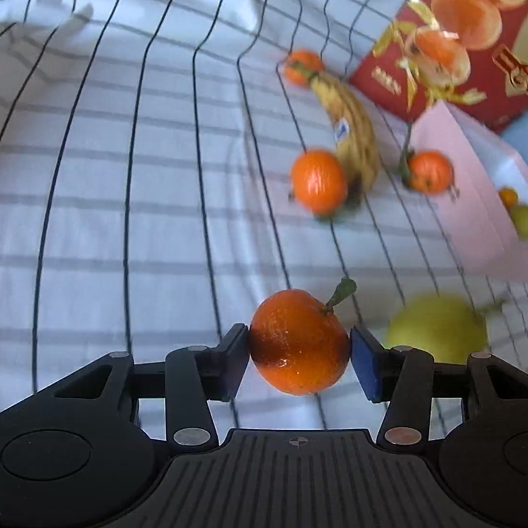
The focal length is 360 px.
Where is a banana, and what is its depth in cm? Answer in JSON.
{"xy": [358, 155], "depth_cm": 27.2}
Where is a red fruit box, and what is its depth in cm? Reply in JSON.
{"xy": [504, 13], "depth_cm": 29.7}
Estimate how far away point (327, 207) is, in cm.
23.8
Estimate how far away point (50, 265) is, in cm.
14.9
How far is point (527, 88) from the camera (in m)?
0.377
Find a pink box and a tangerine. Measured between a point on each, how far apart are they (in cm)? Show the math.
Pink box: pixel (486, 242), depth ≈ 29.8 cm
Tangerine: pixel (318, 181), depth ≈ 22.9 cm
Offset across the image ≈ 16.5 cm
Depth offset = 29.8 − 22.9 = 6.9 cm
Total distance = √(offset across the image² + depth offset²) = √(16.5² + 6.9²) = 17.9 cm
